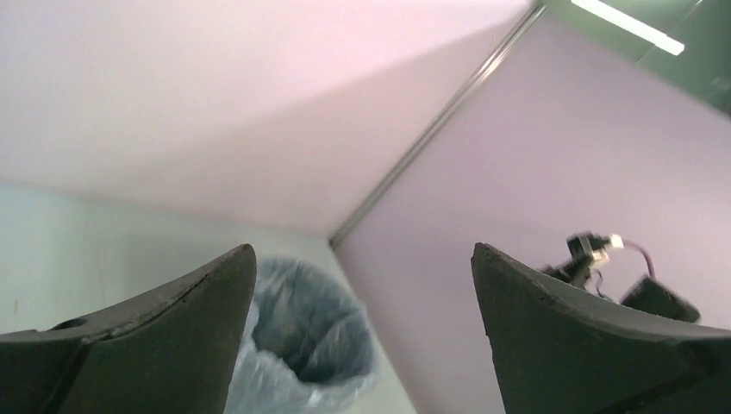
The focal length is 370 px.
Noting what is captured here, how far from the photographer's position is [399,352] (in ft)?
3.574

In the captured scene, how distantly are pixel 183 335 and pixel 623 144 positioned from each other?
3.227ft

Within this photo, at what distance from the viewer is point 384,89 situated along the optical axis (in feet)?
3.129

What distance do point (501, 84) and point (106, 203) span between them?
1035 mm

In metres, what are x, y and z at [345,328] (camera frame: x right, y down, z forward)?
(-0.036, 0.198, 0.612)

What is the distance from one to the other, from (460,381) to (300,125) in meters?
0.774

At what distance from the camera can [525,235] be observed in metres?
0.927

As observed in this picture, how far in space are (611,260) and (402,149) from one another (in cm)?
63.4

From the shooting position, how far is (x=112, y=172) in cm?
76.6

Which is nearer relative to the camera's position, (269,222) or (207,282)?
(207,282)

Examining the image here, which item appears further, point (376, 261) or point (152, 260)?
point (376, 261)

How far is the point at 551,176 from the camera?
3.000 feet

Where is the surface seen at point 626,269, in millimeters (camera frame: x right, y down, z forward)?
(552, 130, 782)

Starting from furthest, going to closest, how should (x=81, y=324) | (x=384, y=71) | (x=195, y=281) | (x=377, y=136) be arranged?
(x=377, y=136) → (x=384, y=71) → (x=195, y=281) → (x=81, y=324)

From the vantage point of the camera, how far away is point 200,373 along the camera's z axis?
0.329 feet

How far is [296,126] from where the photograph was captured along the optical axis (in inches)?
35.76

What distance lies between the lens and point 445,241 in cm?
106.5
